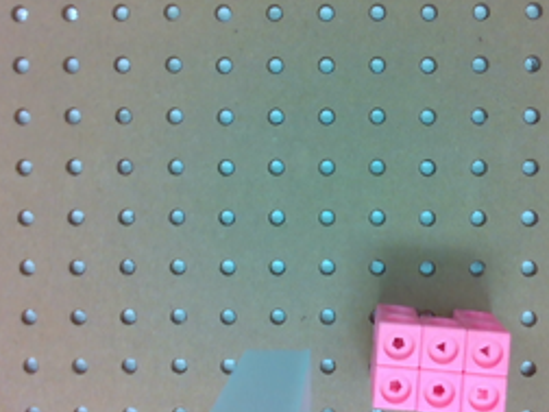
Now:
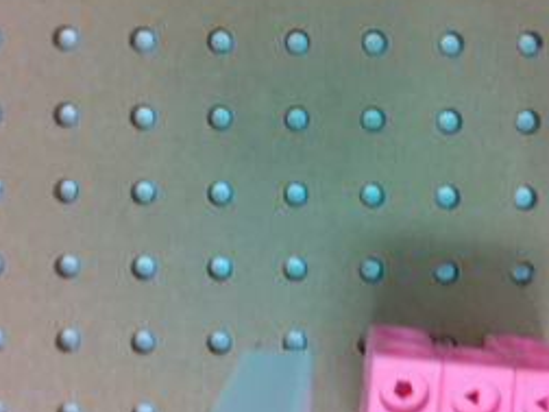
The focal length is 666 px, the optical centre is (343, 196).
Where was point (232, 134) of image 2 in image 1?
[284, 177]
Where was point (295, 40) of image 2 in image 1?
[325, 114]
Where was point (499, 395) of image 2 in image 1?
[457, 346]
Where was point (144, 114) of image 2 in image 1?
[227, 165]
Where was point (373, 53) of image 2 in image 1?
[376, 123]
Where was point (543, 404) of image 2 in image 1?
[485, 351]
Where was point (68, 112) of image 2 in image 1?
[177, 164]
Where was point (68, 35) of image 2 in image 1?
[176, 114]
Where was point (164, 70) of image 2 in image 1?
[239, 137]
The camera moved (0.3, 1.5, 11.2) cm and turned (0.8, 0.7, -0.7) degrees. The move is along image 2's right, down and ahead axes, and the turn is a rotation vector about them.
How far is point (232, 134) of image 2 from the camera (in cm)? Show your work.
In image 1: (284, 177)
Lens distortion: small
Corrected for the turn = (284, 177) rotated by (-0.8, -0.7, 0.7) degrees = (276, 186)
Shift in y = 186 - 134 = 52 px
Pixels from centre = 186 - 196 = -10 px
Depth = (focal length * move down - pixels from centre * move ahead) / shift = (666 * 1.5 - (-10) * 11.2) / 52 = (999 - (-112)) / 52 = 1111 / 52 = 21.4 cm
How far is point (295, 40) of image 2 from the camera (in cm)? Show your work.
In image 1: (325, 114)
Lens distortion: small
Corrected for the turn = (325, 114) rotated by (-0.8, -0.7, 0.7) degrees = (318, 123)
Shift in y = 123 - 40 = 83 px
Pixels from centre = 123 - 196 = -73 px
Depth = (focal length * move down - pixels from centre * move ahead) / shift = (666 * 1.5 - (-73) * 11.2) / 83 = (999 - (-817.6)) / 83 = 1816.6 / 83 = 21.9 cm
